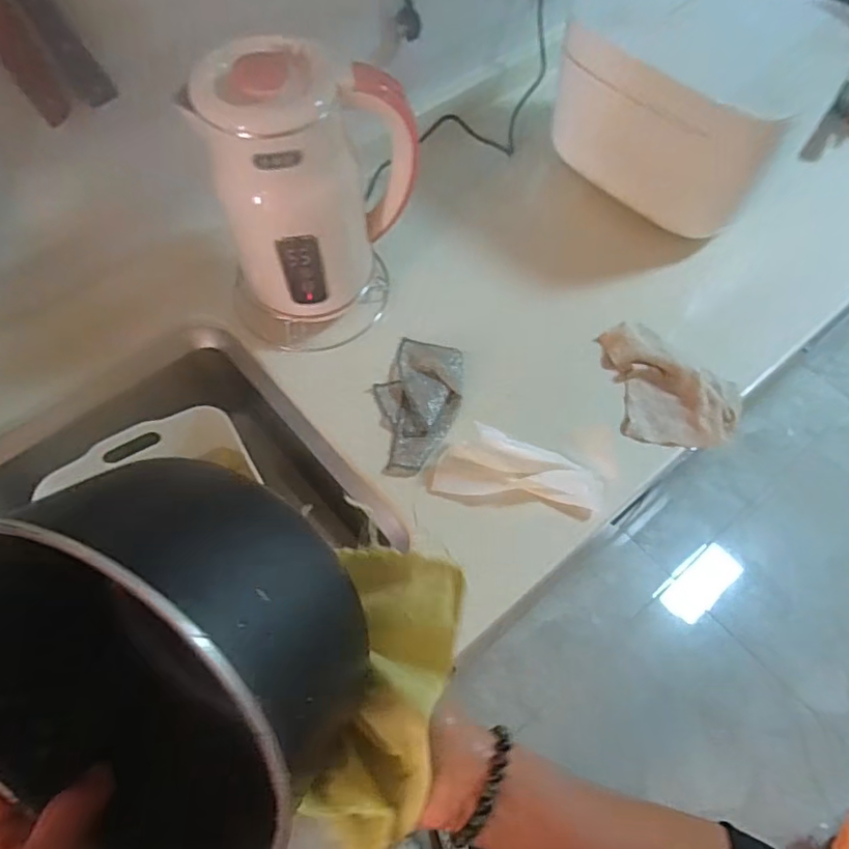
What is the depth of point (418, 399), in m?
0.68
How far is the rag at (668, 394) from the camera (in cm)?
70.4
